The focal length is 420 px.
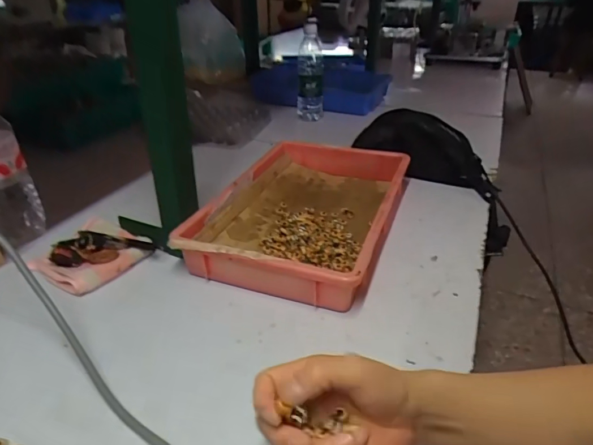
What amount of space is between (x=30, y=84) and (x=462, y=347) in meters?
1.062

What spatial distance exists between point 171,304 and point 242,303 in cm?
8.6

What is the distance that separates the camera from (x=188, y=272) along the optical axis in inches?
22.22

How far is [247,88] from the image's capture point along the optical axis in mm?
1376

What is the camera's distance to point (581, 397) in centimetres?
32.2

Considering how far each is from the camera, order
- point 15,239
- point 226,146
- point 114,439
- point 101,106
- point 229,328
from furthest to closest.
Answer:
1. point 101,106
2. point 226,146
3. point 15,239
4. point 229,328
5. point 114,439

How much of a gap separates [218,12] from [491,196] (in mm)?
1028

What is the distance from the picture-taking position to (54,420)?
1.241ft

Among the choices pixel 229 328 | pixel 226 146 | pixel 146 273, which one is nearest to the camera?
pixel 229 328

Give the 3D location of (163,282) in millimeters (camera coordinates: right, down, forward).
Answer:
(-173, 78, 545)

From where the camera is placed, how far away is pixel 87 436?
1.199 ft

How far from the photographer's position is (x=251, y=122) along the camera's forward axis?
3.386ft

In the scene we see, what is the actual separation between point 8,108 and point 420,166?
0.967 meters

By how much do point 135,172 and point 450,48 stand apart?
1.350m

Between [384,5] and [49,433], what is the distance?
263.0 centimetres

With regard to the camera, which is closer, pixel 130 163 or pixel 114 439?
pixel 114 439

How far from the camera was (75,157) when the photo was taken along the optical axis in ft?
3.653

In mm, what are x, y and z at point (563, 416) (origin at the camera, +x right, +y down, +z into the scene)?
(200, 146, 315)

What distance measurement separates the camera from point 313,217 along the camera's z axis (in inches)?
25.31

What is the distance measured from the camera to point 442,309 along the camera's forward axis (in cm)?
49.7

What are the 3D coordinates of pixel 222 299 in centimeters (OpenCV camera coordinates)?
(-9.3, 9.6, 52.3)

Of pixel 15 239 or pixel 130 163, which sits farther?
pixel 130 163

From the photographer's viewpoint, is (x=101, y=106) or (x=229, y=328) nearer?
(x=229, y=328)
